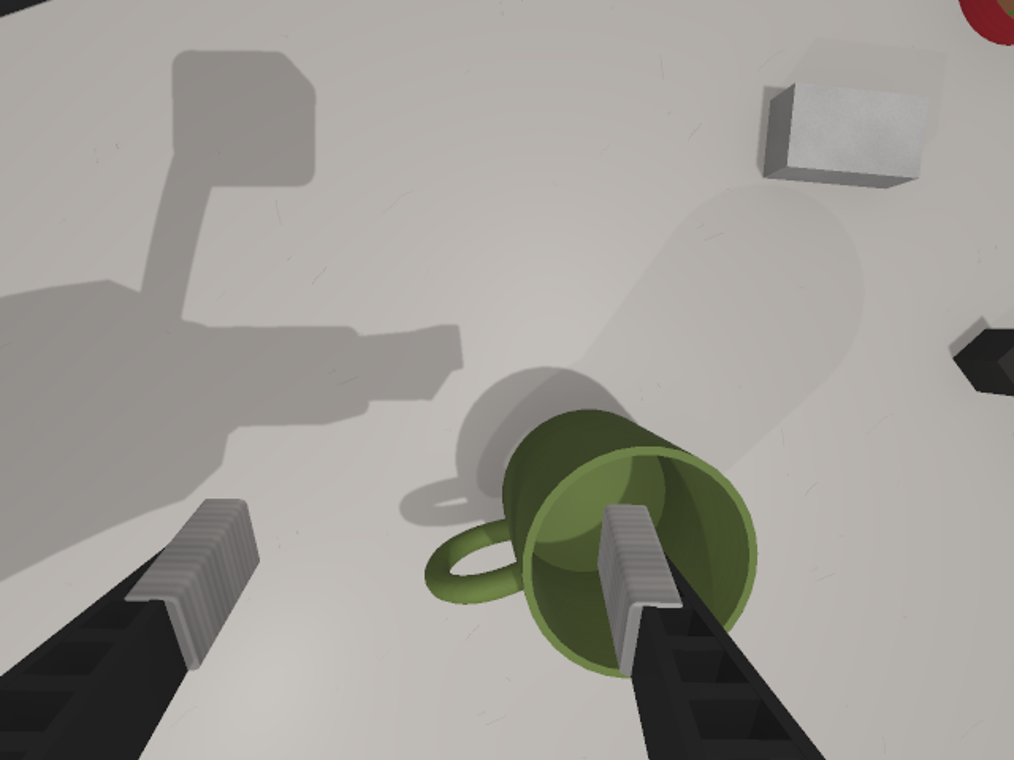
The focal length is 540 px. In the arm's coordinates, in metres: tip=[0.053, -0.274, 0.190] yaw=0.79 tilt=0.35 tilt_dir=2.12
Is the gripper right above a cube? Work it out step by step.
Cube: pixel (989, 361)
Going straight down, the gripper lands at: (442, 423)
Offset right in the picture ≈ 0.259 m
Offset up in the picture ≈ 0.034 m
Picture right, in the arm's axes = (cos(yaw), sin(yaw)) = (cos(0.79), sin(0.79)) = (0.704, 0.710)
Picture up, in the arm's axes = (-sin(yaw), cos(yaw)) = (-0.710, 0.704)
Move = offset right × picture right + offset up × picture up = 0.259 × (0.704, 0.710) + 0.034 × (-0.710, 0.704) = (0.158, 0.208) m
Goal = tip + move = (0.053, -0.274) + (0.158, 0.208) = (0.211, -0.066) m
Length of the move = √(0.158² + 0.208²) = 0.261 m
Lined up (within 0.02 m)? 0.261 ≥ 0.02, so no
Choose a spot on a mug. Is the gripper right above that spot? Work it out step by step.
Mug: pixel (572, 528)
Going straight down, the gripper lands at: (442, 423)
Offset right in the picture ≈ 0.063 m
Offset up in the picture ≈ -0.050 m
Picture right, in the arm's axes = (cos(yaw), sin(yaw)) = (cos(0.79), sin(0.79)) = (0.704, 0.710)
Picture up, in the arm's axes = (-sin(yaw), cos(yaw)) = (-0.710, 0.704)
Move = offset right × picture right + offset up × picture up = 0.063 × (0.704, 0.710) + (-0.050) × (-0.710, 0.704) = (0.080, 0.010) m
Goal = tip + move = (0.053, -0.274) + (0.080, 0.010) = (0.133, -0.264) m
Length of the move = √(0.080² + 0.010²) = 0.081 m
Lined up (within 0.02 m)? 0.081 ≥ 0.02, so no
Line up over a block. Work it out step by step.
Block: pixel (845, 136)
Going straight down, the gripper lands at: (442, 423)
Offset right in the picture ≈ 0.177 m
Offset up in the picture ≈ 0.133 m
Picture right, in the arm's axes = (cos(yaw), sin(yaw)) = (cos(0.79), sin(0.79)) = (0.704, 0.710)
Picture up, in the arm's axes = (-sin(yaw), cos(yaw)) = (-0.710, 0.704)
Move = offset right × picture right + offset up × picture up = 0.177 × (0.704, 0.710) + 0.133 × (-0.710, 0.704) = (0.030, 0.219) m
Goal = tip + move = (0.053, -0.274) + (0.030, 0.219) = (0.083, -0.055) m
Length of the move = √(0.030² + 0.219²) = 0.221 m
Lined up already (within 0.02 m)? 0.221 ≥ 0.02, so no
